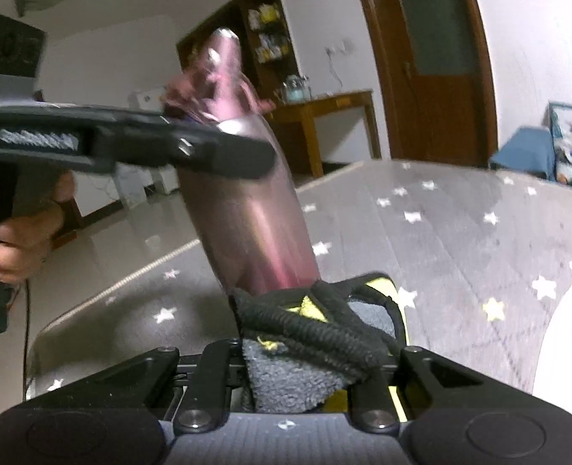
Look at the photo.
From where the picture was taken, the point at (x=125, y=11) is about 288.4 centimeters away.
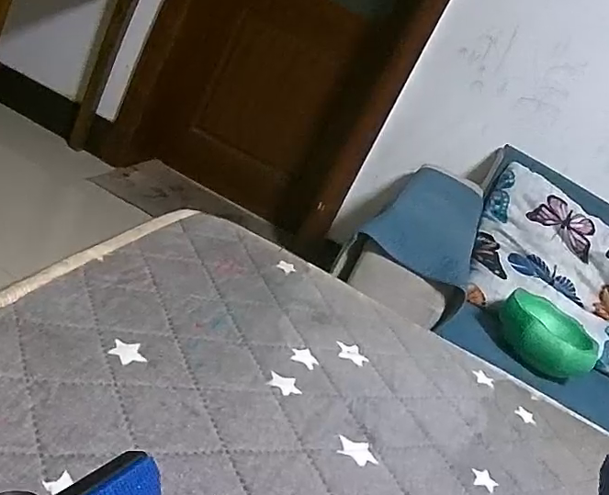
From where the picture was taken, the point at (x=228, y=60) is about 252.2 centimeters away.
